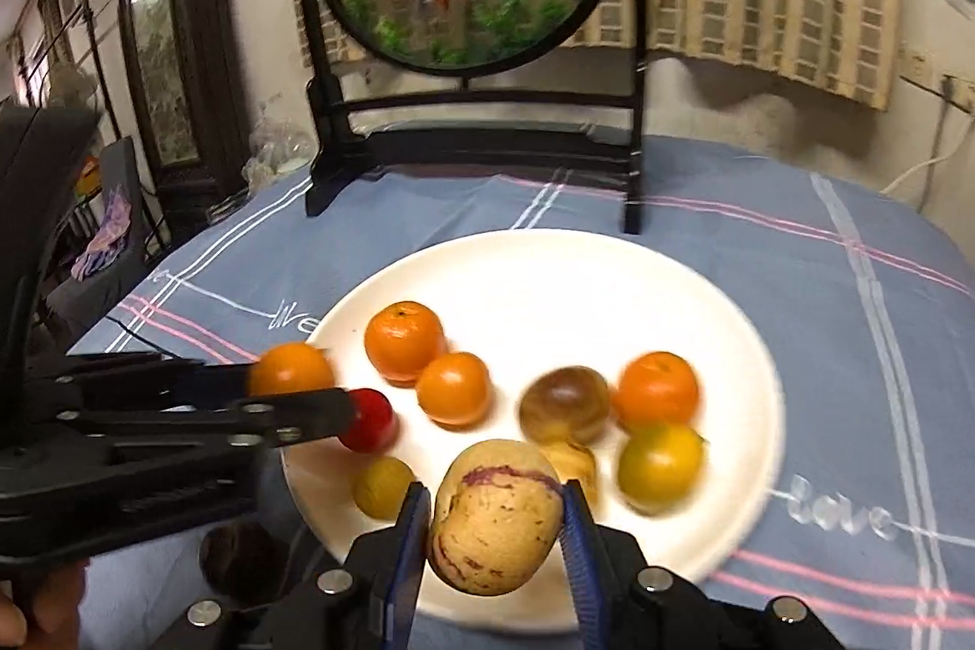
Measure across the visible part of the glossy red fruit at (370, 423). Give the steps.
Physical size ≈ 3.1 cm
Edges: (364, 453), (377, 390)
Size in pixels = √((377 - 364)² + (453 - 390)²) = 64 px
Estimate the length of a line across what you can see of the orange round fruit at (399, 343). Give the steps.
Physical size ≈ 4.3 cm
Edges: (375, 368), (431, 311)
Size in pixels = √((431 - 375)² + (368 - 311)²) = 80 px
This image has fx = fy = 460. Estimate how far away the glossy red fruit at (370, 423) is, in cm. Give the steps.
Distance = focal length · physical size / size in pixels = 460 · 3.1 / 64 = 22.3 cm
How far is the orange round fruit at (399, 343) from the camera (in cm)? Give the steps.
Distance = focal length · physical size / size in pixels = 460 · 4.3 / 80 = 24.7 cm
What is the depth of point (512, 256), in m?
0.305
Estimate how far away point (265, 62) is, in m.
1.090
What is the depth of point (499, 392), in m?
0.249
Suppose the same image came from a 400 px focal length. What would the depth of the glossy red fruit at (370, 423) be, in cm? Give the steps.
Distance = focal length · physical size / size in pixels = 400 · 3.1 / 64 = 19.4 cm
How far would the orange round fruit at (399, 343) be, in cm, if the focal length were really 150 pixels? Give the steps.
Distance = focal length · physical size / size in pixels = 150 · 4.3 / 80 = 8.1 cm
